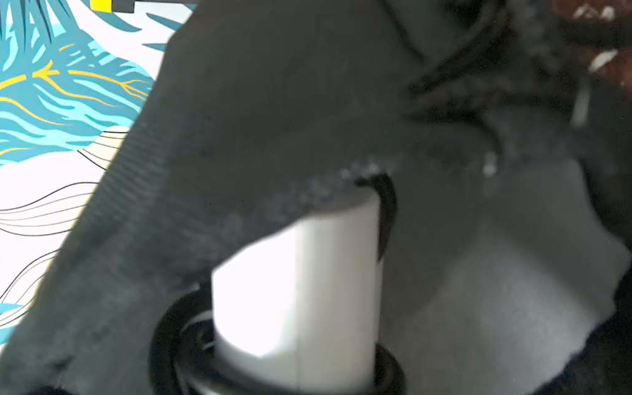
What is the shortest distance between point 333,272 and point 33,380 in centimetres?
5.3

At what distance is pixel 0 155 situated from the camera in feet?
2.00

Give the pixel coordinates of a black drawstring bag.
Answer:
[286, 73]

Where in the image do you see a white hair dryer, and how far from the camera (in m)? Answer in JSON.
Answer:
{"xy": [299, 286], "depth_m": 0.068}

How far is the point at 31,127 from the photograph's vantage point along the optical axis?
62.3cm

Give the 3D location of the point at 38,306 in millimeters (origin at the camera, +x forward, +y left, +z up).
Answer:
(70, 47, -17)

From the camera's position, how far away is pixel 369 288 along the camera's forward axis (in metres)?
0.07

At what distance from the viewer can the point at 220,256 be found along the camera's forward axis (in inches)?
2.69

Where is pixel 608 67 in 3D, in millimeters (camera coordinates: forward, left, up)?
(137, -95, 40)

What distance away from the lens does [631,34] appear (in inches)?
5.01

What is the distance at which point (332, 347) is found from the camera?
7.1 centimetres

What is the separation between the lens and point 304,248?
67 mm

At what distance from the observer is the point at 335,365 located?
7.2 cm
